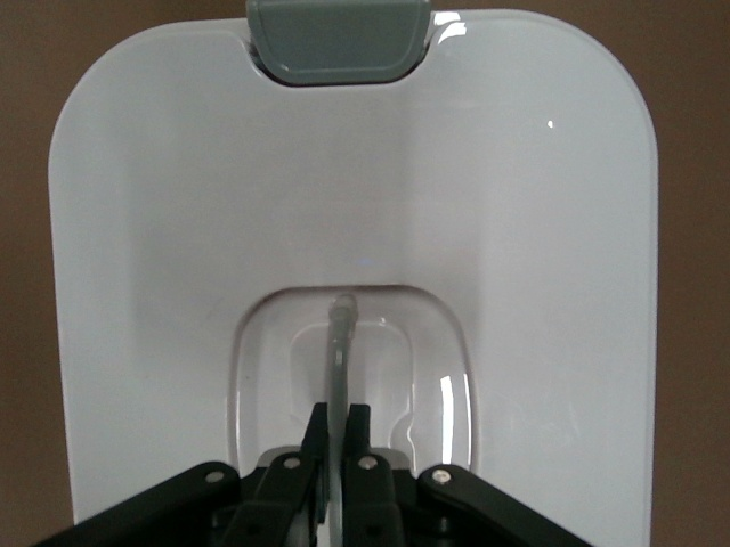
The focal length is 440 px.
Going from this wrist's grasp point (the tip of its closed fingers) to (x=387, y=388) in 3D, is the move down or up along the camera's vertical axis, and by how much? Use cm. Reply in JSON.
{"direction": "up", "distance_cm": 2.0}

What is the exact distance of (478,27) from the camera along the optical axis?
5.95 inches

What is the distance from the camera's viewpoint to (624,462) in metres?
0.170

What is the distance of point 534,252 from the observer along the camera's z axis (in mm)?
158

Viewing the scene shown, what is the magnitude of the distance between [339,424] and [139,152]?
0.124 metres

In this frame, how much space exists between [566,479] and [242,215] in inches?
6.30

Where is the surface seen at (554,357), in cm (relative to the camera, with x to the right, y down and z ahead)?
(6.9, 2.9, 16.3)

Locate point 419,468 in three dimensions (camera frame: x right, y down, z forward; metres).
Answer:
(0.020, 0.075, 0.173)

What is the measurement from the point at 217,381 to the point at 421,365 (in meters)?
0.080

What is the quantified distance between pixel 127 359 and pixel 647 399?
0.201 m

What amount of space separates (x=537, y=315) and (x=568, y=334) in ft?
0.045

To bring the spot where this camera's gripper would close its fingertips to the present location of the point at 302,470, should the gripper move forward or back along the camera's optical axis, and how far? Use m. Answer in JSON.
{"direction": "back", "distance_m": 0.049}

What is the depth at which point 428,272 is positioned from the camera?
0.530 ft

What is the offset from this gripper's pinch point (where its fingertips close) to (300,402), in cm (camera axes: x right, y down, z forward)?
(-1.6, -1.3, 0.9)

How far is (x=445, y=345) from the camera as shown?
16.7cm

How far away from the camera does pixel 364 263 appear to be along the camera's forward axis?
16.2cm

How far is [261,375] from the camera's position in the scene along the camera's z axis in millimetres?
173

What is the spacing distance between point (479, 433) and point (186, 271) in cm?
12.7

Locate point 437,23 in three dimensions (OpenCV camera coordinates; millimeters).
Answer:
(24, -88, 152)

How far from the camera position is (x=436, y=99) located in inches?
6.09

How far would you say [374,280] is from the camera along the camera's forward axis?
0.536ft

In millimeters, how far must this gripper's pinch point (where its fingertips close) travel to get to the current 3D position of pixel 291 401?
26
